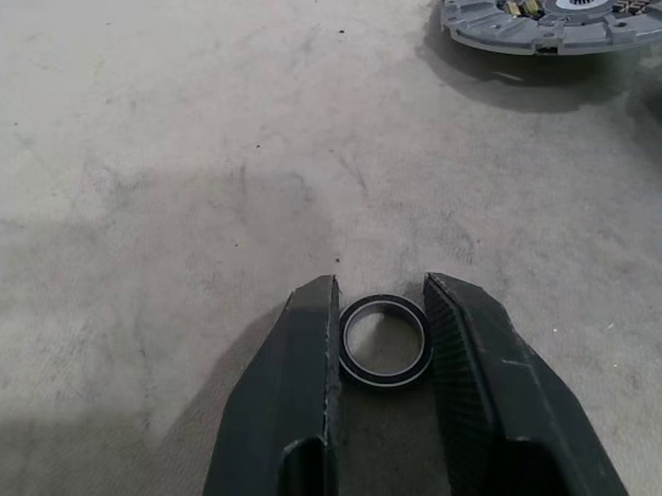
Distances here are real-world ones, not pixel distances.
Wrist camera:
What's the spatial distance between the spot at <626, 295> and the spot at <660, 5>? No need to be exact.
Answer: 0.09 metres
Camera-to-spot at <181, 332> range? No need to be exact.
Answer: 0.10 metres
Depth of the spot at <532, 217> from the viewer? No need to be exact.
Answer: 0.12 metres
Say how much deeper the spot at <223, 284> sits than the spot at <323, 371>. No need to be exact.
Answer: 0.04 metres
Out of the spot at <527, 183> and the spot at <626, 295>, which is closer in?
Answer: The spot at <626, 295>
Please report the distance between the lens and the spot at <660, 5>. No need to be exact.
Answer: 0.13 metres
